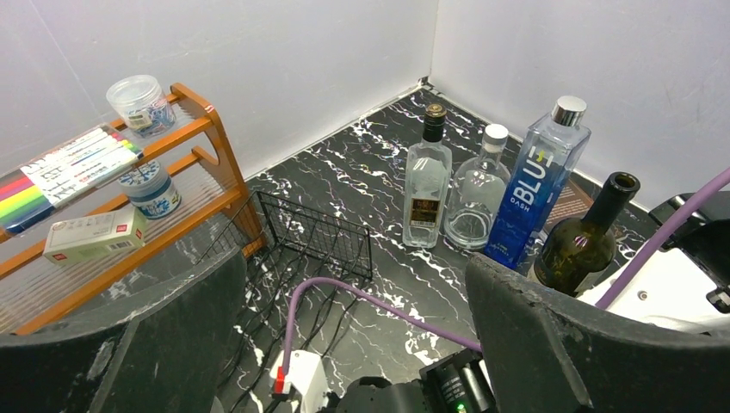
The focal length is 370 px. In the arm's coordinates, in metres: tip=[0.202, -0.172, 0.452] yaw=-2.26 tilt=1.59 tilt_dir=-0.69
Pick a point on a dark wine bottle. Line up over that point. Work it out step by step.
Dark wine bottle: at (573, 258)
Where the gripper would land: (361, 396)
Error right in the image ~ 0.253 m
Error up in the image ~ 0.158 m
Image right, in the arm's axes = (cos(yaw), sin(yaw)) = (cos(-2.26), sin(-2.26)) = (-0.636, -0.772)
Image up, in the arm's axes = (-sin(yaw), cos(yaw)) = (0.772, -0.636)
Move = error right * image right + error up * image up = 0.253 * (-0.636, -0.772) + 0.158 * (0.772, -0.636) = (-0.039, -0.296) m
New position = tip + move = (0.202, -0.172) + (-0.039, -0.296) = (0.163, -0.468) m
Distance to move = sqrt((-0.039)**2 + (-0.296)**2) = 0.299 m
Lined up before the move (within 0.02 m)? 0.299 >= 0.02, so no
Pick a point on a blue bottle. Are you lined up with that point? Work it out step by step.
Blue bottle: at (556, 139)
Where the gripper would land: (361, 396)
Error right in the image ~ 0.239 m
Error up in the image ~ 0.271 m
Image right, in the arm's axes = (cos(yaw), sin(yaw)) = (cos(-2.26), sin(-2.26)) = (-0.636, -0.772)
Image up, in the arm's axes = (-sin(yaw), cos(yaw)) = (0.772, -0.636)
Move = error right * image right + error up * image up = 0.239 * (-0.636, -0.772) + 0.271 * (0.772, -0.636) = (0.057, -0.357) m
New position = tip + move = (0.202, -0.172) + (0.057, -0.357) = (0.259, -0.529) m
Distance to move = sqrt(0.057**2 + (-0.357)**2) = 0.362 m
Lined up (within 0.02 m)? 0.362 >= 0.02, so no
